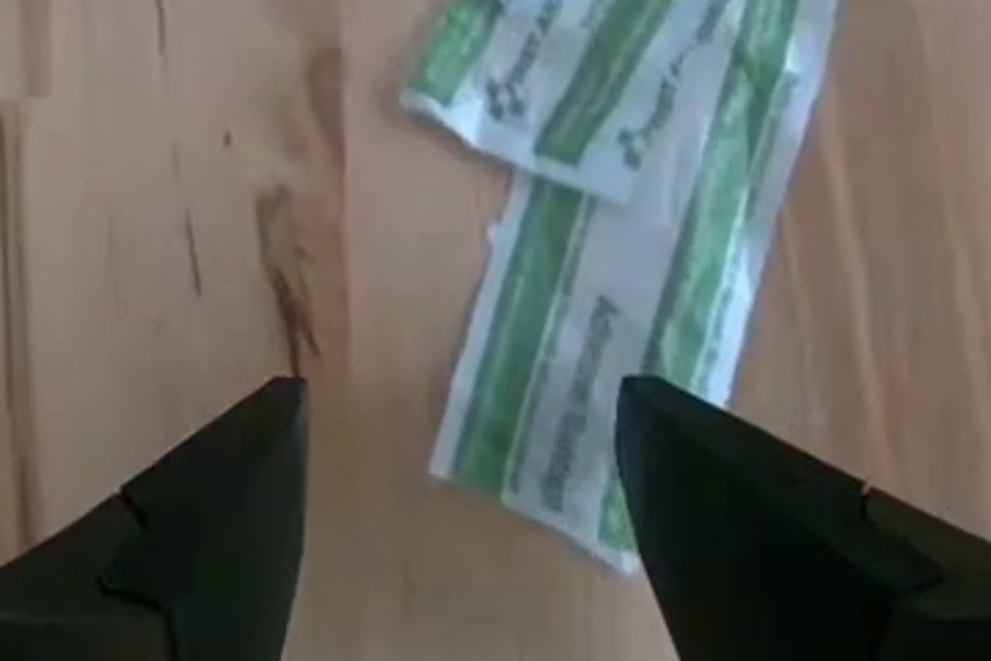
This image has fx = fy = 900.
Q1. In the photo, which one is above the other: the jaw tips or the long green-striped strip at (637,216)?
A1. the long green-striped strip at (637,216)

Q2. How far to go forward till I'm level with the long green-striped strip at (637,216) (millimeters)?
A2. 14 millimetres

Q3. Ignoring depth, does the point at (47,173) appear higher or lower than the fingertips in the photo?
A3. higher

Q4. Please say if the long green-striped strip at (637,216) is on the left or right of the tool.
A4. right

